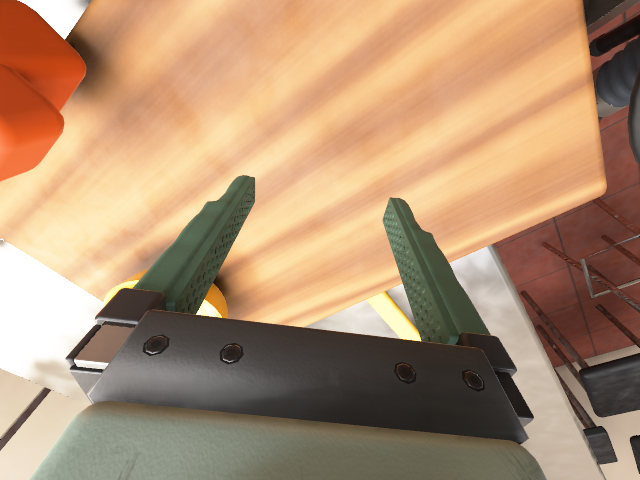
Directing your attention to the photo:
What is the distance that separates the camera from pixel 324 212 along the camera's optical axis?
0.829 ft

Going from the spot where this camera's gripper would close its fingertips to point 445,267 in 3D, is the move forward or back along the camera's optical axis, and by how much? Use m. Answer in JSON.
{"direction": "back", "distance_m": 0.057}

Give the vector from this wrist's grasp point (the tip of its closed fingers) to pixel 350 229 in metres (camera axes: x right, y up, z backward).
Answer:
(0.029, -0.015, -0.096)

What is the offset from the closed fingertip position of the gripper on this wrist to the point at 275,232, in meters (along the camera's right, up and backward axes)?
(-0.045, -0.018, -0.100)

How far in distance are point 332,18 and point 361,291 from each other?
24.6cm

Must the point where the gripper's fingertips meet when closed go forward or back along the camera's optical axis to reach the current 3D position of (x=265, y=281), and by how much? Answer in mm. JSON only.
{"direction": "forward", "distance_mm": 138}

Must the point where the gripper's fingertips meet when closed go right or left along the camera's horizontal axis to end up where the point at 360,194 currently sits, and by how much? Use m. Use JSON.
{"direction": "right", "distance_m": 0.035}

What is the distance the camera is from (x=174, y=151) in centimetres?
22.5

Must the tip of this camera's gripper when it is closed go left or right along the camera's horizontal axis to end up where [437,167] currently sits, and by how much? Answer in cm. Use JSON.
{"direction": "right", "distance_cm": 9.8}

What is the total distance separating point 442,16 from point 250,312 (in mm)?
328

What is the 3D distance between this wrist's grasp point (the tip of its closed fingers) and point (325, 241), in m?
0.11

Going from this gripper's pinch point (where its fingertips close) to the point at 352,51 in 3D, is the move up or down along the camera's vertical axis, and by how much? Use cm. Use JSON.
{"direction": "up", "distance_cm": 10.3}

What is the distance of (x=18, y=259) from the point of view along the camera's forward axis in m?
0.34

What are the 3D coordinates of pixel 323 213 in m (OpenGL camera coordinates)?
(0.003, 0.025, -0.253)

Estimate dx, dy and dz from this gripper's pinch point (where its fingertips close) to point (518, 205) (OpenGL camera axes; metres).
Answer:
(0.178, 0.006, -0.076)

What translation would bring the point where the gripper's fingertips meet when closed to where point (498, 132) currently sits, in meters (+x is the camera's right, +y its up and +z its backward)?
(0.138, 0.058, -0.043)

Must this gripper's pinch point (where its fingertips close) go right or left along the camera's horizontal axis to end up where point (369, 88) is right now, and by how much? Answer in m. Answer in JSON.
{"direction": "right", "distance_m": 0.035}

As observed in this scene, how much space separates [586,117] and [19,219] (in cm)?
50.7

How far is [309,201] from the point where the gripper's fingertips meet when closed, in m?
0.08

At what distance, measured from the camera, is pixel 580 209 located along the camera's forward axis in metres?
1.25
